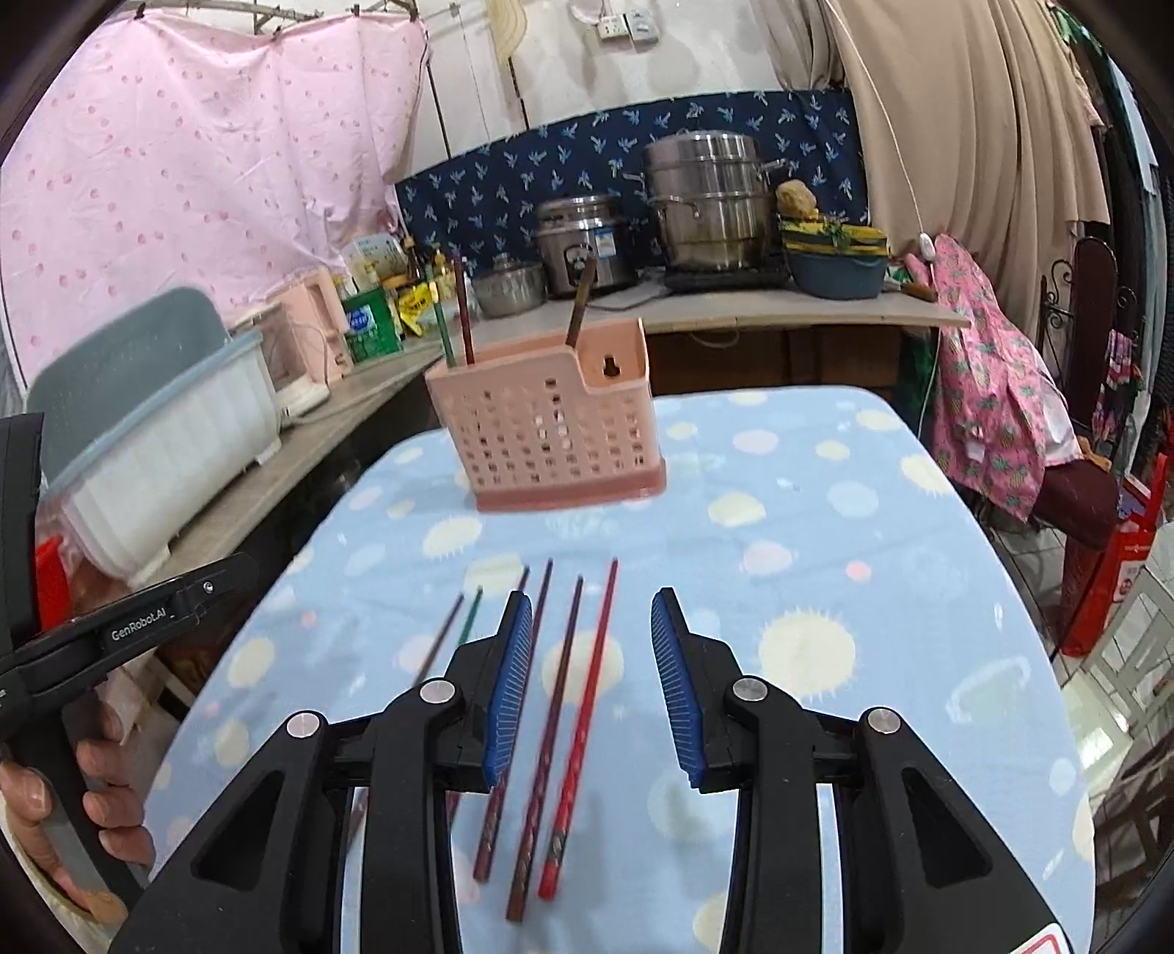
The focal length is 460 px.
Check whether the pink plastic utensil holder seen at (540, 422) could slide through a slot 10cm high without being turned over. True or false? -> false
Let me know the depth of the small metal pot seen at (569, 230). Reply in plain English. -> 95.1cm, roughly.
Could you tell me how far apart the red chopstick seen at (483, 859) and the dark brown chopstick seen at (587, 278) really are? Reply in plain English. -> It comes to 36.6cm.
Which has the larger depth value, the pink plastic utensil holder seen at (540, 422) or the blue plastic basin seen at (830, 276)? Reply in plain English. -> The more distant is the blue plastic basin.
